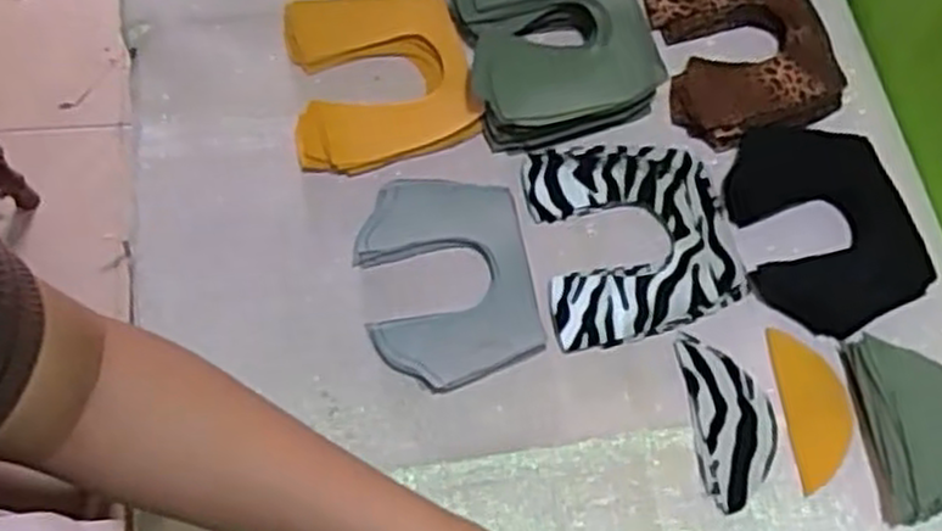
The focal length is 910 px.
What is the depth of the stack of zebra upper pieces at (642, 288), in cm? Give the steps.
Edge pixels: (601, 144), (644, 337)
True span ≈ 14.5 cm
Apparent span = sqrt((644 - 601)^2 + (337 - 144)^2) = 198 px
Depth = focal length * true span / apparent span = 910 * 14.5 / 198 = 66.6 cm
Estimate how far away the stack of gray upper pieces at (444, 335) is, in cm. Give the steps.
Edge pixels: (441, 179), (441, 392)
True span ≈ 14.8 cm
Apparent span = 392 - 179 = 213 px
Depth = focal length * true span / apparent span = 910 * 14.8 / 213 = 63.2 cm
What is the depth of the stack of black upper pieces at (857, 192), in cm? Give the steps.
Edge pixels: (757, 129), (857, 330)
True span ≈ 16.9 cm
Apparent span = sqrt((857 - 757)^2 + (330 - 129)^2) = 225 px
Depth = focal length * true span / apparent span = 910 * 16.9 / 225 = 68.4 cm
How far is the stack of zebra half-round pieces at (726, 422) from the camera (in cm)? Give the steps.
Edge pixels: (697, 338), (733, 514)
True span ≈ 12.2 cm
Apparent span = sqrt((733 - 697)^2 + (514 - 338)^2) = 180 px
Depth = focal length * true span / apparent span = 910 * 12.2 / 180 = 61.7 cm
